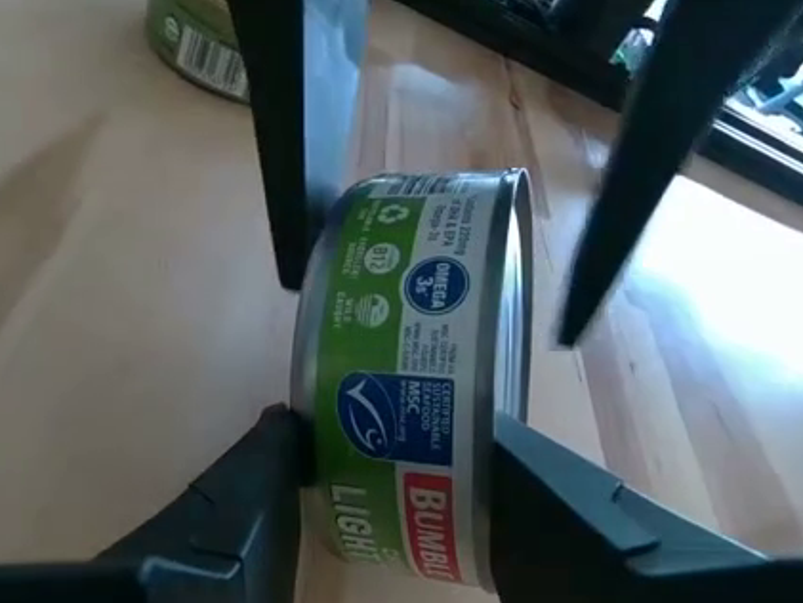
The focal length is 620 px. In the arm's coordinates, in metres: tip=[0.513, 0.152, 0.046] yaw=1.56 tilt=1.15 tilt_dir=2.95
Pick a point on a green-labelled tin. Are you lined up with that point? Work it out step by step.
Green-labelled tin: at (418, 401)
Going straight down, the gripper lands at: (399, 434)
Offset right in the image ~ -0.005 m (measured parallel to the ground, though from here the point appears right of the landing spot)
Offset up in the image ~ -0.005 m (measured parallel to the ground, though from here the point appears above the landing spot)
Image right, in the arm's axes = (cos(yaw), sin(yaw)) = (cos(1.56), sin(1.56)) = (0.011, 1.000)
Image up, in the arm's axes = (-sin(yaw), cos(yaw)) = (-1.000, 0.011)
Move = offset right * image right + offset up * image up = -0.005 * (0.011, 1.000) + (-0.005) * (-1.000, 0.011) = (0.005, -0.005) m
Target = tip + move = (0.513, 0.152) + (0.005, -0.005) = (0.518, 0.147) m
Distance to move = sqrt(0.005**2 + (-0.005)**2) = 0.007 m
Lined up (within 0.02 m)? 0.007 < 0.02, so yes
